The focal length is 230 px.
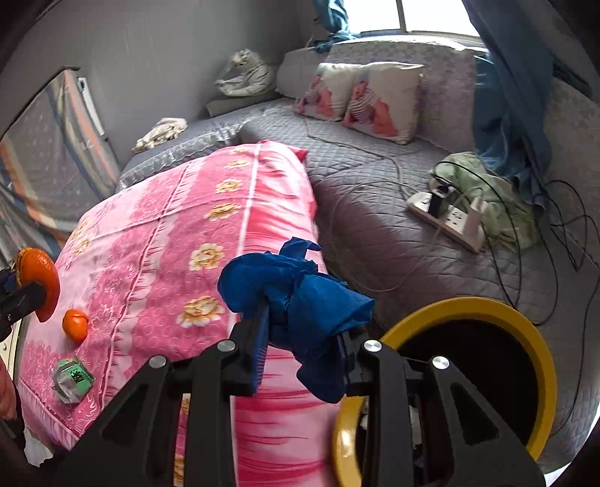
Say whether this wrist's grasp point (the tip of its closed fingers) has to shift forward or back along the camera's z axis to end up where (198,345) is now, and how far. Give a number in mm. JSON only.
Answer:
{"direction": "forward", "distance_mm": 60}

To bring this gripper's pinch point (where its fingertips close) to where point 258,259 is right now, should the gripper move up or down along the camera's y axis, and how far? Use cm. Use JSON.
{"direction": "up", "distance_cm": 2.8}

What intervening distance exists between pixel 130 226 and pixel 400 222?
57.6 centimetres

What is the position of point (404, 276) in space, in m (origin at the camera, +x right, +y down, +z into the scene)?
(0.207, 0.065, 0.419)

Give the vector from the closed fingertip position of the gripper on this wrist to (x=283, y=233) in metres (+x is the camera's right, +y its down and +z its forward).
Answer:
(-0.025, -0.050, 0.200)

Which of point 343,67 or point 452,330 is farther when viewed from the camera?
point 343,67

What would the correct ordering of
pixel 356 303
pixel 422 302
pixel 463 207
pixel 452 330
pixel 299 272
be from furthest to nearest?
pixel 463 207, pixel 422 302, pixel 452 330, pixel 299 272, pixel 356 303

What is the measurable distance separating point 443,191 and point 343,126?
76.9 centimetres

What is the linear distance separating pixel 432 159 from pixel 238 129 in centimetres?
120.2

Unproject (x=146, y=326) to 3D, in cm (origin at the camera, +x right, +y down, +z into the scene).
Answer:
(-18.0, 9.8, 21.5)

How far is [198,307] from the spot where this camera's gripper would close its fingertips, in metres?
0.146

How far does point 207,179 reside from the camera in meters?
0.436

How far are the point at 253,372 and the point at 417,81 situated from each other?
3.411ft

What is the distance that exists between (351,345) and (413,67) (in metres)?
1.031

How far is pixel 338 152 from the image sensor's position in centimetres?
75.3

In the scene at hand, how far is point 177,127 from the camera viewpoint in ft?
5.098

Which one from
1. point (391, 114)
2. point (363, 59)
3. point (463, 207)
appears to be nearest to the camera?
point (463, 207)

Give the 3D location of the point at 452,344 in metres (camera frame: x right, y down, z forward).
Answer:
(0.187, 0.124, 0.217)

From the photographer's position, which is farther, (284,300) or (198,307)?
(198,307)

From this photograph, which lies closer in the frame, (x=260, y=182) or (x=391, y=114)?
(x=260, y=182)

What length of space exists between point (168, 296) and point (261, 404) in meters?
0.172

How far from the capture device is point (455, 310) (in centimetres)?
20.6

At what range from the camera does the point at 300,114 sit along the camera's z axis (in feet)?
4.069

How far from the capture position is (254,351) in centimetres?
7.9

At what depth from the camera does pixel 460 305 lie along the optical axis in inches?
8.11

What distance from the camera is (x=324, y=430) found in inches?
6.37

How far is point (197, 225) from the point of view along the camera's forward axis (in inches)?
12.94
